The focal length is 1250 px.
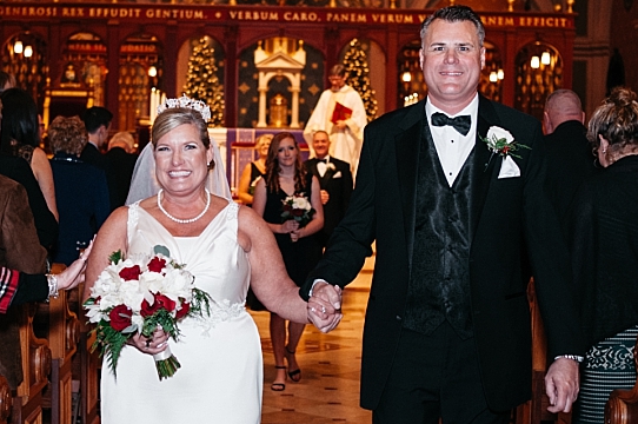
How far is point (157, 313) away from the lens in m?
3.85

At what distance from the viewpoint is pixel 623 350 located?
16.9 ft

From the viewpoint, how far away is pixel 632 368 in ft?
17.0

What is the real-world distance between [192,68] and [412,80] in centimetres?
361

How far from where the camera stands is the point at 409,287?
410cm

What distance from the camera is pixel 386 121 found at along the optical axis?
14.0 ft

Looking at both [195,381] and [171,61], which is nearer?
[195,381]

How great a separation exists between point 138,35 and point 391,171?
16.5 meters

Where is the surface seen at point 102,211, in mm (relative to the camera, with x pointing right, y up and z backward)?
(-1377, 4, -7871)

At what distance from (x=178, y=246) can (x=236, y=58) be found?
16347 millimetres

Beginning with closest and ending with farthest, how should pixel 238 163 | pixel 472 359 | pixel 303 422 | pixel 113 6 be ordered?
1. pixel 472 359
2. pixel 303 422
3. pixel 238 163
4. pixel 113 6

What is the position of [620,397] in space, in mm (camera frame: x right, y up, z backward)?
(1150, -709, -4844)

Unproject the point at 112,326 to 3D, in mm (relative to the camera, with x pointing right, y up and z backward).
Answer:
(-645, -359, -3857)

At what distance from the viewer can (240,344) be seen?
4199mm

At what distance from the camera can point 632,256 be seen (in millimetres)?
5051

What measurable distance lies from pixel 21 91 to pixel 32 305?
1751 millimetres

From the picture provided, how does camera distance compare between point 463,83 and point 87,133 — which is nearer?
point 463,83

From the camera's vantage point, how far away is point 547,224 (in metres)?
4.10

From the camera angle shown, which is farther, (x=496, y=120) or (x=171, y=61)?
(x=171, y=61)

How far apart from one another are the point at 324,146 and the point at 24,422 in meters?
5.01

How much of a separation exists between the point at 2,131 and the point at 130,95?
13.5 metres

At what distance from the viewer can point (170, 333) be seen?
392 centimetres

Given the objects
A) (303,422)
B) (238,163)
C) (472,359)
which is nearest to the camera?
(472,359)
